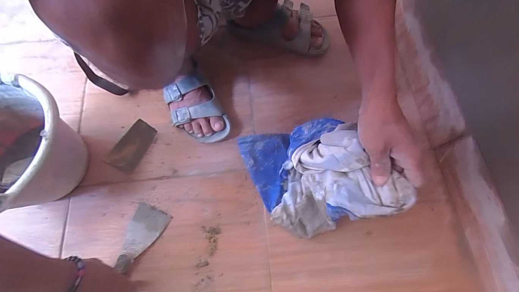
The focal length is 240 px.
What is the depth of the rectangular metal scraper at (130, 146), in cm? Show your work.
Endpoints: (148, 124), (116, 168)
True size ≈ 11.6 cm
Size in pixels = √((148 − 116)² + (168 − 124)²) = 54 px
Distance from the camera = focal length × true size / size in pixels = 240 × 11.6 / 54 = 51.6 cm
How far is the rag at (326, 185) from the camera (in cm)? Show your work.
Endpoints: (270, 218), (407, 180)
True size ≈ 24.7 cm
Size in pixels = √((407 − 270)² + (218 − 180)²) = 142 px
Distance from the camera = focal length × true size / size in pixels = 240 × 24.7 / 142 = 41.7 cm
